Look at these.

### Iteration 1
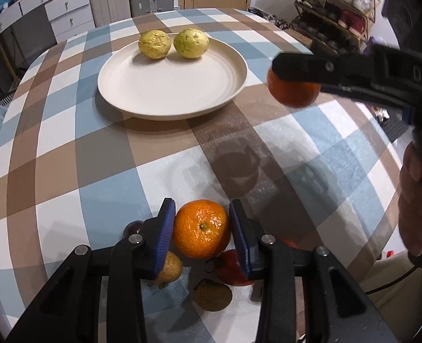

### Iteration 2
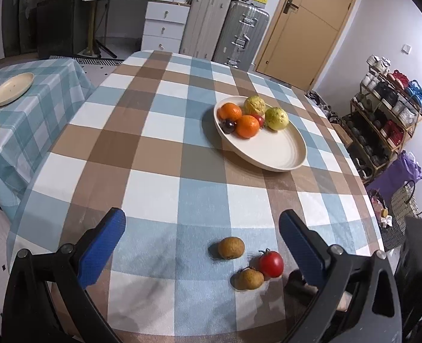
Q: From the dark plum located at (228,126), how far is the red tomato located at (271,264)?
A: 22.4 cm
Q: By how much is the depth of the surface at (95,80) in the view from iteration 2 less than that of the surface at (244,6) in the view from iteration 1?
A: 60.4 cm
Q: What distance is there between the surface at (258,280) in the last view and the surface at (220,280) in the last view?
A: 4.2 cm
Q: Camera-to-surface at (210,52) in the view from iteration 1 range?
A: 25.1 cm
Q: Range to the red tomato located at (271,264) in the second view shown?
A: 18.0 cm
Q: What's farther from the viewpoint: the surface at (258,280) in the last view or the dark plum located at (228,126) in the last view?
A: The dark plum located at (228,126) in the last view
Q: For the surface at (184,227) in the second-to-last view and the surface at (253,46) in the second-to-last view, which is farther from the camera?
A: The surface at (253,46) in the second-to-last view
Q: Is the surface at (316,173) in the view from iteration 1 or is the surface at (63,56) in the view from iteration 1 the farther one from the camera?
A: The surface at (63,56) in the view from iteration 1
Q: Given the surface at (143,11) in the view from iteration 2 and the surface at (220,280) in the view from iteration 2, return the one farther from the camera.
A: The surface at (143,11) in the view from iteration 2
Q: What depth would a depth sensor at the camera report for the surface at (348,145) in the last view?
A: 130.6 cm
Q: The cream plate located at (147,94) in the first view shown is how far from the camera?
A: 20.3 cm
